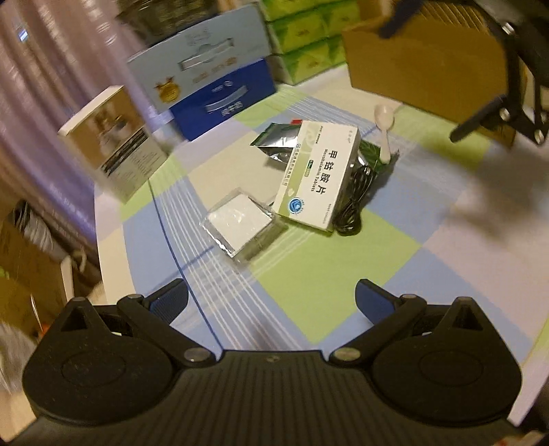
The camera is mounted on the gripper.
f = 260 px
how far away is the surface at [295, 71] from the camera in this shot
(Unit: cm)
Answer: 50.5
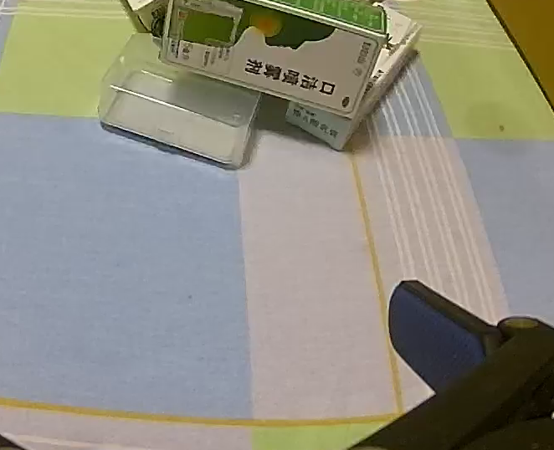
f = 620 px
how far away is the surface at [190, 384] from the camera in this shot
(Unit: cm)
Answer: 27.9
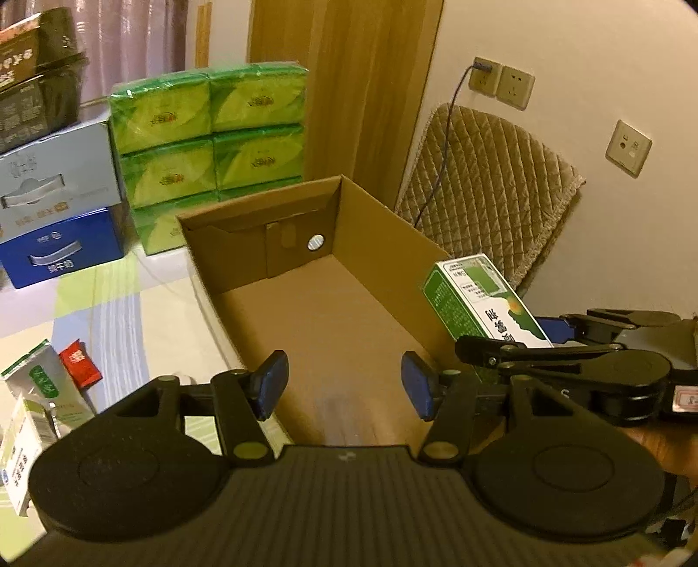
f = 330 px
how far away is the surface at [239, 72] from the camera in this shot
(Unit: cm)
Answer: 33.8
